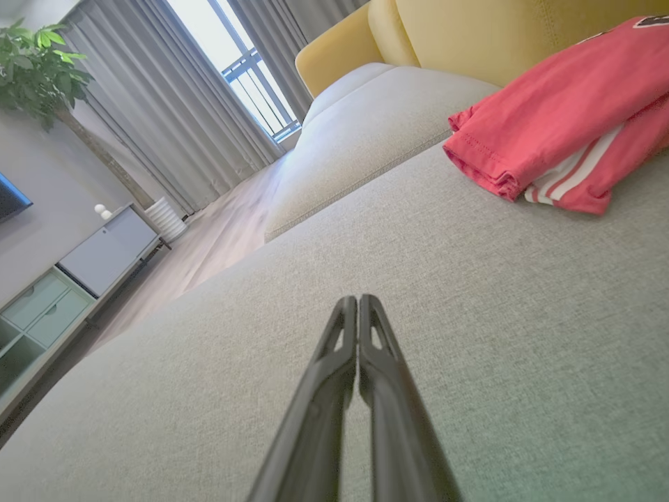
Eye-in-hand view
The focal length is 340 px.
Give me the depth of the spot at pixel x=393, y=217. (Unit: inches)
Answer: 12.4 in
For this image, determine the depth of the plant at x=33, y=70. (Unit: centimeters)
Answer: 263.2 cm
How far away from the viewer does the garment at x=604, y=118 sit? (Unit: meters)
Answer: 0.191 m
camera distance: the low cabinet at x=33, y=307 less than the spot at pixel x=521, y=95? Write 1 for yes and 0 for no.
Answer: 0
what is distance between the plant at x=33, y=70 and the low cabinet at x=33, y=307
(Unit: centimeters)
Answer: 189.5 cm
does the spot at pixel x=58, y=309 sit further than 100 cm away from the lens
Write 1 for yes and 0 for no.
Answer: 1
